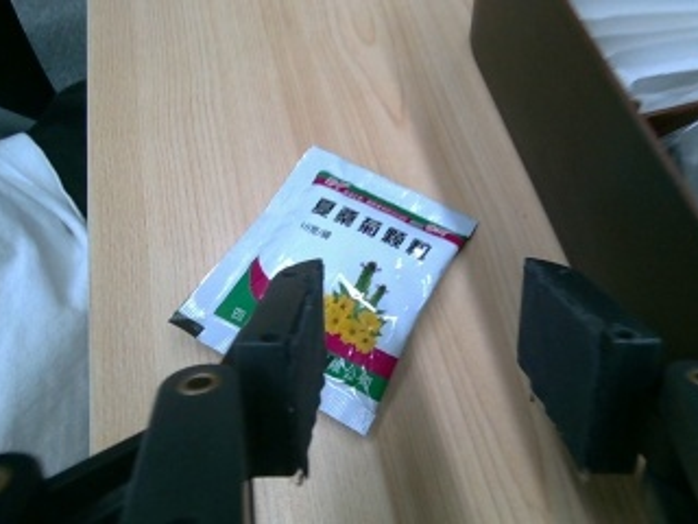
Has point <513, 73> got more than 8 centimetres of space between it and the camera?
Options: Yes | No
Yes
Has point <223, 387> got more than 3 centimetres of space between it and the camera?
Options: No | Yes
Yes
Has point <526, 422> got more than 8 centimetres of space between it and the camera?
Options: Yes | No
Yes
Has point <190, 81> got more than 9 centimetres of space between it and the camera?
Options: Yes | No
Yes
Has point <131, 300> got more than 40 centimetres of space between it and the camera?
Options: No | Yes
No
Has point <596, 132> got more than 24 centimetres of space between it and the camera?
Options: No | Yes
No
